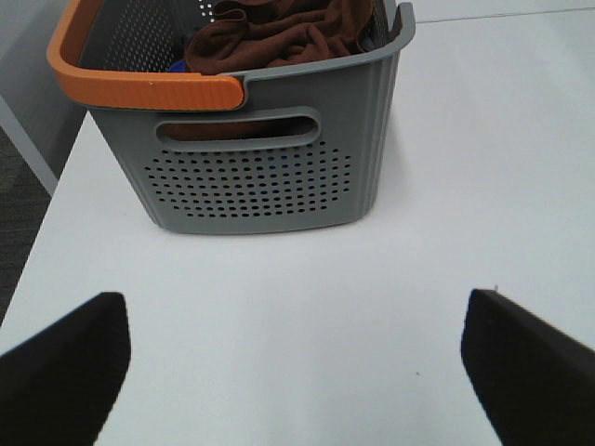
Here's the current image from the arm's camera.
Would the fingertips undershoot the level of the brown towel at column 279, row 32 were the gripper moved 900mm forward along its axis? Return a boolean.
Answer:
False
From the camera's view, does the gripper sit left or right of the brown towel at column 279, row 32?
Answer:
Right.
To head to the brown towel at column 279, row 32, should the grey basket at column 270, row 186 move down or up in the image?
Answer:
Up.
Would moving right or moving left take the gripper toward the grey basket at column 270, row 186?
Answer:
Left.
